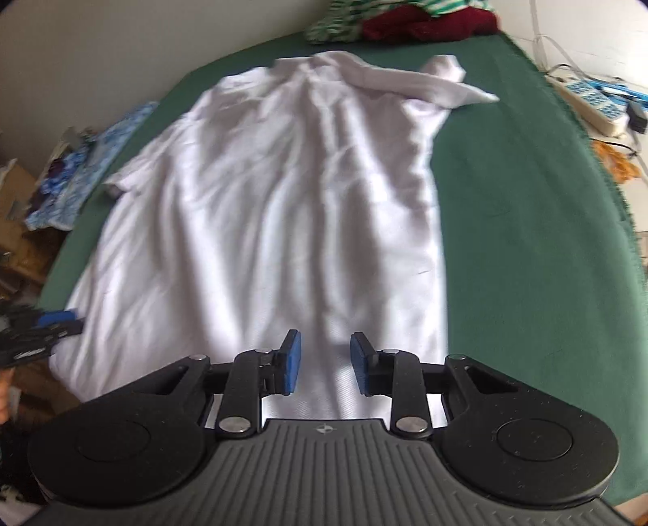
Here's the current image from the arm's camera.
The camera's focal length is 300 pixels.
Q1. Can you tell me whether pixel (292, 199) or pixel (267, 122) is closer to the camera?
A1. pixel (292, 199)

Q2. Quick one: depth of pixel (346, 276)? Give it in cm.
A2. 19.0 centimeters

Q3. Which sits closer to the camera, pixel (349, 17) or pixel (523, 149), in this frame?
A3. pixel (523, 149)

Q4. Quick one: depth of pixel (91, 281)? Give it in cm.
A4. 27.8 centimeters

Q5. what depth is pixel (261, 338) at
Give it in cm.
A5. 18.4 centimeters

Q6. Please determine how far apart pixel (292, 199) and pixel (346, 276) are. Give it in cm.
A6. 8.8 centimeters

